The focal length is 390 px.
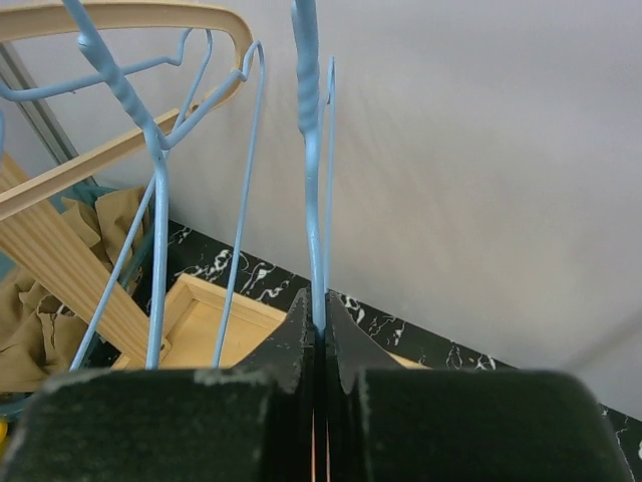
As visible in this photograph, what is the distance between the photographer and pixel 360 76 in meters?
0.336

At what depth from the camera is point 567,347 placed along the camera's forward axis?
49.1 cm

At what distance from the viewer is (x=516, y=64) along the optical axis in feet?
0.905

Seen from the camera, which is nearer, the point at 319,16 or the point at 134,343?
the point at 319,16

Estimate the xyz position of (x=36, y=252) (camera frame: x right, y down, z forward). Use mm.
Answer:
(-230, 6, 309)

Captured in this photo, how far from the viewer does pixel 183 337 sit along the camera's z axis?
0.581 meters

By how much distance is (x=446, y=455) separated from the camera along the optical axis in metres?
0.029

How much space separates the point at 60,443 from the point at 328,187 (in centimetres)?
42.4

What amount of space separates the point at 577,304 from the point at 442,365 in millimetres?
212

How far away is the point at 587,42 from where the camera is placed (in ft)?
0.814

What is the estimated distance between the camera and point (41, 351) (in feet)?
1.566

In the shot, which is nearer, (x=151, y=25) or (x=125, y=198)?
(x=151, y=25)

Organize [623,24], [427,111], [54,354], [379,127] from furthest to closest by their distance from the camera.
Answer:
[54,354] > [379,127] > [427,111] > [623,24]

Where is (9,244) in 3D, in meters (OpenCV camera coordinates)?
(-0.234, -0.001, 0.288)

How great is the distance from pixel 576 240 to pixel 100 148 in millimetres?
410

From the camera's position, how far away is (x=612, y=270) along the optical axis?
372 mm

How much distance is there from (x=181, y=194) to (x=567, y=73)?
541 mm
